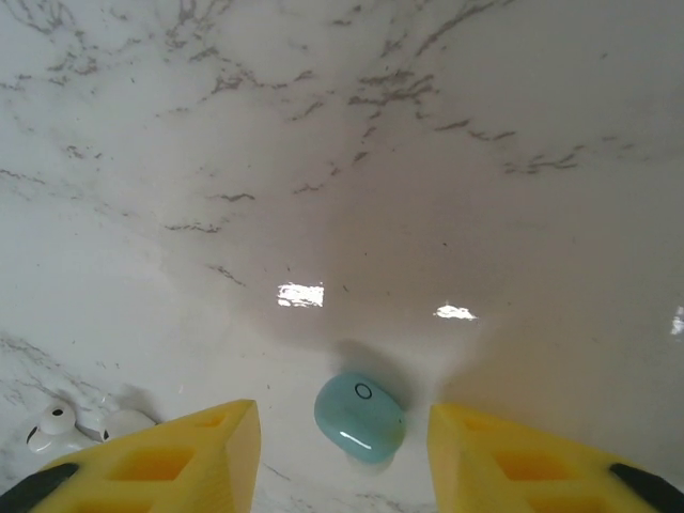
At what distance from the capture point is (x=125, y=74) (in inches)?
3.52

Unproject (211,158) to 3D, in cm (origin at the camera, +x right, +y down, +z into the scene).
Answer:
(-2.9, -2.1, 9.0)

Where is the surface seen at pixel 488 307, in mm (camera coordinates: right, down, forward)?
(28, 10, 79)

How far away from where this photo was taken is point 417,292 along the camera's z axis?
0.084 meters

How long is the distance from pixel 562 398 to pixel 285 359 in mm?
64

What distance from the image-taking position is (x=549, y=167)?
6.5 cm

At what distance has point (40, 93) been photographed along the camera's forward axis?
0.335 feet

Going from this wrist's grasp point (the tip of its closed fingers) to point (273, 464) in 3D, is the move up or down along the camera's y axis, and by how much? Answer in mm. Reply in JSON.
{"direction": "down", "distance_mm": 30}

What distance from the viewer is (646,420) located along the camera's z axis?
0.251 feet

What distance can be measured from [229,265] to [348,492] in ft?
0.250

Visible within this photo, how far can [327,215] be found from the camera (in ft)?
0.278

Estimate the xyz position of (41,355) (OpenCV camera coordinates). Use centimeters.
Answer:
(-12.0, 3.9, 16.4)

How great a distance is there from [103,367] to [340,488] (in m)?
0.093

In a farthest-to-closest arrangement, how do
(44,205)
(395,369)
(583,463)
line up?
(44,205) > (395,369) > (583,463)

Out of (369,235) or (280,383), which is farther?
(280,383)

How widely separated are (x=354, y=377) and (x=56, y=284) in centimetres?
10.8

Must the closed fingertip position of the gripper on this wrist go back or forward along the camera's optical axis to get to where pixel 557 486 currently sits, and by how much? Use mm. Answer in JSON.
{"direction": "back", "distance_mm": 35}

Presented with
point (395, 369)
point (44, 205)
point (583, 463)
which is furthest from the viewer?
point (44, 205)

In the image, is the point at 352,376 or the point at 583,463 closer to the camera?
the point at 583,463

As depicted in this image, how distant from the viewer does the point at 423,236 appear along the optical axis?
78mm

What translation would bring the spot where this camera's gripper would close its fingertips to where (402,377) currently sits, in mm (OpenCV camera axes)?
(12, -8, 1)

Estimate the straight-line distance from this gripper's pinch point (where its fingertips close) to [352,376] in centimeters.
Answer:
0.8

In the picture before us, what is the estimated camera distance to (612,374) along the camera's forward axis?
7.5cm

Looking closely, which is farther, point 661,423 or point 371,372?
point 371,372

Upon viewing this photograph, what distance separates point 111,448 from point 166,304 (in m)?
0.054

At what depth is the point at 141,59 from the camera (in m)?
0.086

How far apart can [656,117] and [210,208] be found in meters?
0.084
